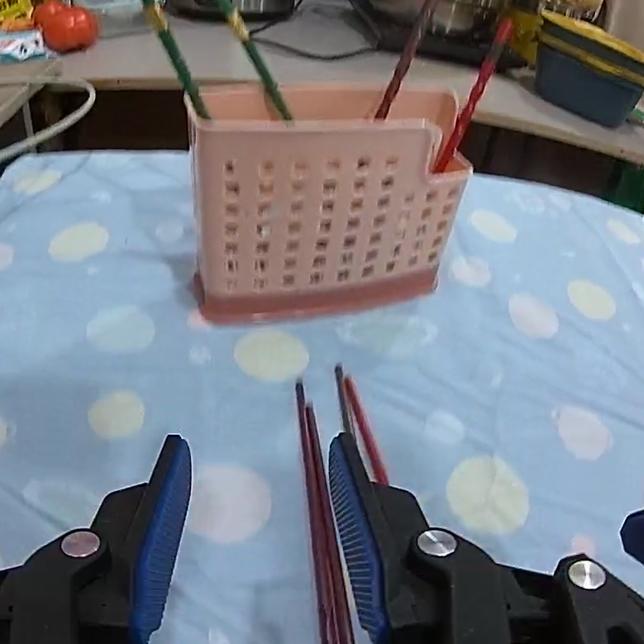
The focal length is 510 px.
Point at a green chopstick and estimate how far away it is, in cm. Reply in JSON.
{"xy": [154, 11], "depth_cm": 24.3}
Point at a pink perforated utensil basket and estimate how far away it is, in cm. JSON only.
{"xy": [323, 212], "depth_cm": 30.1}
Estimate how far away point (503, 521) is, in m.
0.248
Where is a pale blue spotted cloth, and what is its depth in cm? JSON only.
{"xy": [557, 391], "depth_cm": 31.2}
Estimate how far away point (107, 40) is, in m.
0.730
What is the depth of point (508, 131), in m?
0.748
